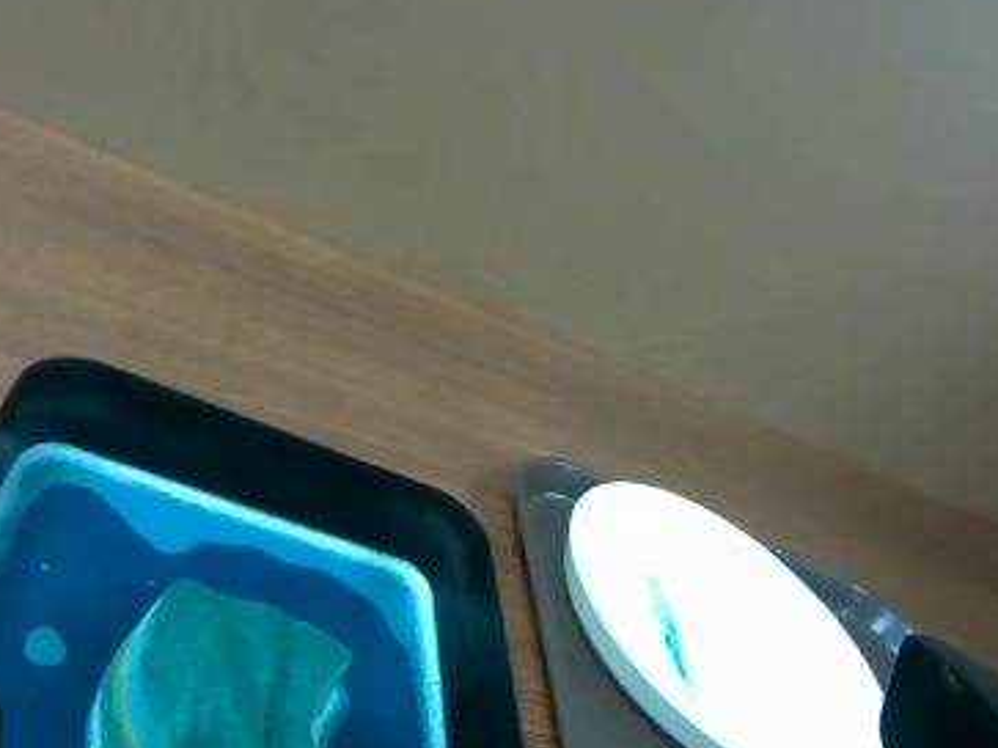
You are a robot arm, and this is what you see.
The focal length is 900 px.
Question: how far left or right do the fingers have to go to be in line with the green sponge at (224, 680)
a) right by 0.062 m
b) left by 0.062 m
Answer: b

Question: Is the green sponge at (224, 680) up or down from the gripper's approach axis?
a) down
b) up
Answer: a

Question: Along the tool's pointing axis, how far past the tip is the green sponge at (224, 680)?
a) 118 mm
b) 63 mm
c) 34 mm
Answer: a

